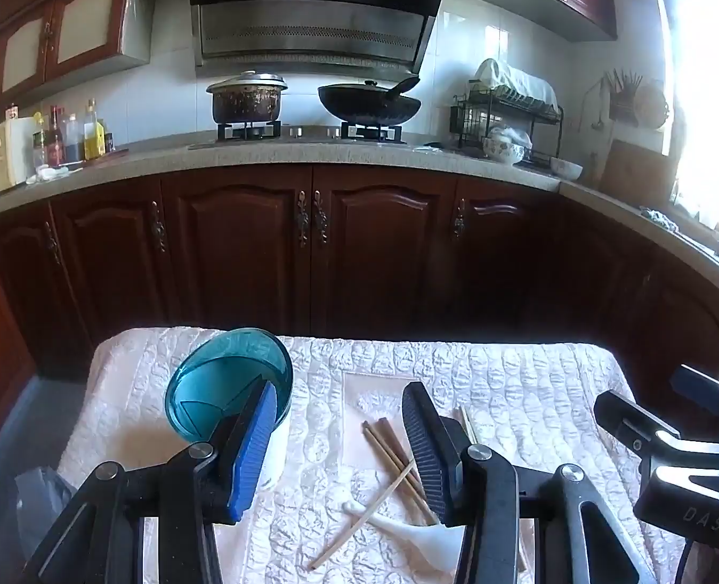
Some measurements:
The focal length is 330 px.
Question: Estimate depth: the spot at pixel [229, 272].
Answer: 86.0 centimeters

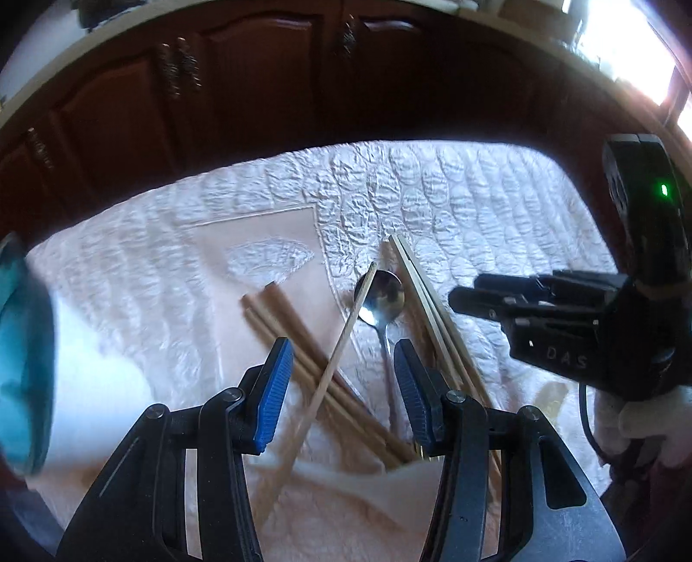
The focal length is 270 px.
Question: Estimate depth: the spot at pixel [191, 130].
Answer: 50.1 centimeters

